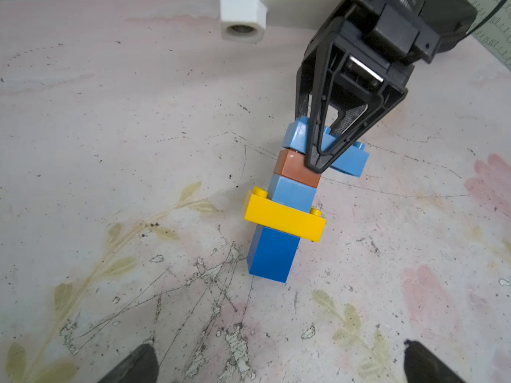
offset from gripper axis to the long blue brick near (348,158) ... 5.4 cm to the right; 3.4 cm up
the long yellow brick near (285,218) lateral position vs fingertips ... 0.4 cm to the right
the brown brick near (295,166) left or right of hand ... right
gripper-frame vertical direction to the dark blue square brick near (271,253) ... down
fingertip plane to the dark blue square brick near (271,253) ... 10.5 cm
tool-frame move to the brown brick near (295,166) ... 1.1 cm to the right; 3.2 cm up; 12.3 cm forward
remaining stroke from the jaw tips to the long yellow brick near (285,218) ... 11.2 cm
